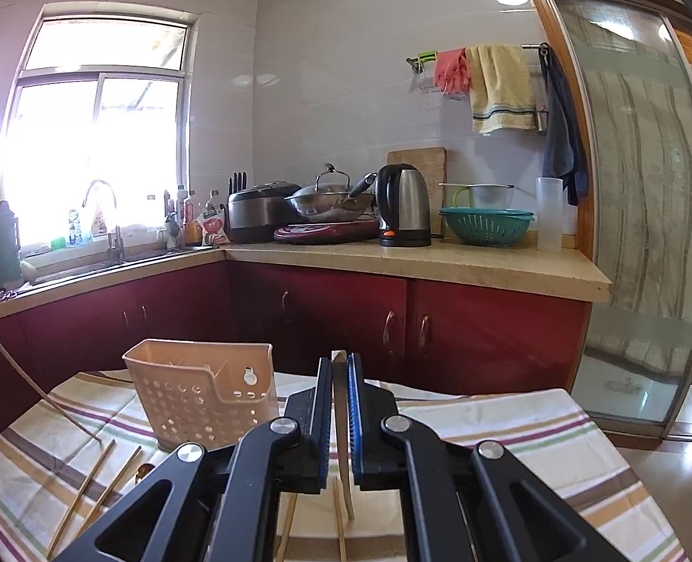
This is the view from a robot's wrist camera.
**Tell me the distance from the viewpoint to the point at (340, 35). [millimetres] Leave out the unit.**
1186

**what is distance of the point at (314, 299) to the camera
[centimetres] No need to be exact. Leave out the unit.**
81

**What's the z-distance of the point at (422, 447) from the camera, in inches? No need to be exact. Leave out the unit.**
3

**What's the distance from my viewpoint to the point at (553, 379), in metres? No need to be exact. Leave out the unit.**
0.49

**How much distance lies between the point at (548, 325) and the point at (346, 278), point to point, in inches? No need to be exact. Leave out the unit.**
19

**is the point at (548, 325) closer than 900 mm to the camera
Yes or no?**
Yes

